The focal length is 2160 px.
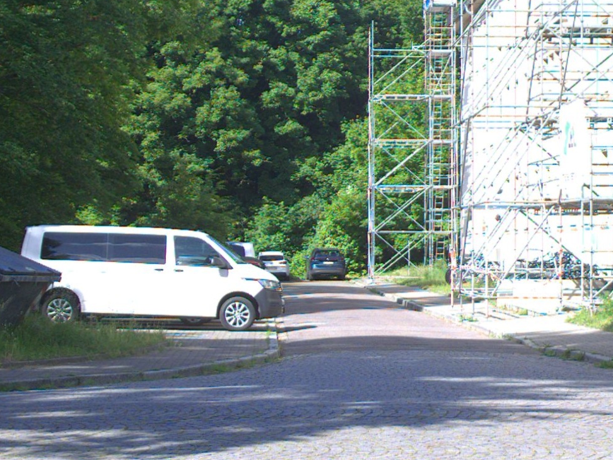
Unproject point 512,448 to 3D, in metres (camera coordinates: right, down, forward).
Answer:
(1.58, 1.67, 16.47)

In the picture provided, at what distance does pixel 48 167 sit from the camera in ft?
185

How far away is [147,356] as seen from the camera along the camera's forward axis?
30.3 m

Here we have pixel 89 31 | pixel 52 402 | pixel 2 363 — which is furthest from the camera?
pixel 89 31

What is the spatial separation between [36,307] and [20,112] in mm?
32539

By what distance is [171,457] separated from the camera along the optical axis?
15763 millimetres

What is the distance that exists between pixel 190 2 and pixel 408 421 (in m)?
53.7

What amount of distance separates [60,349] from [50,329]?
0.52 metres

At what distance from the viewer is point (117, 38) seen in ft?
193

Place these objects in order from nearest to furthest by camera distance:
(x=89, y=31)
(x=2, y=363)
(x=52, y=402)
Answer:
1. (x=52, y=402)
2. (x=2, y=363)
3. (x=89, y=31)

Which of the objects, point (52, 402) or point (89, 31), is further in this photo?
point (89, 31)

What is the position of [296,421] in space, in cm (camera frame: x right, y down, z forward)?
(-9, 164, 1859)

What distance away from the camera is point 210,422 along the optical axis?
1835 cm

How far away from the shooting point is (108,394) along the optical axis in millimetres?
22639

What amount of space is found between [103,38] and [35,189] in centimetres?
510

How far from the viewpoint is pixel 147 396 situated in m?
22.7

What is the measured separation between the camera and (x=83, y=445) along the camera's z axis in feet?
54.6

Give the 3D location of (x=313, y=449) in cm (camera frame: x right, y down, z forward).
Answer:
(5, 165, 1636)

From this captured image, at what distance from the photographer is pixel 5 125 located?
192 feet

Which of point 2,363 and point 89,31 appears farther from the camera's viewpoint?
point 89,31

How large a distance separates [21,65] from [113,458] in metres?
47.9

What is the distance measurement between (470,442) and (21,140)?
42.4 metres

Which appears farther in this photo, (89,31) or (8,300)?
(89,31)
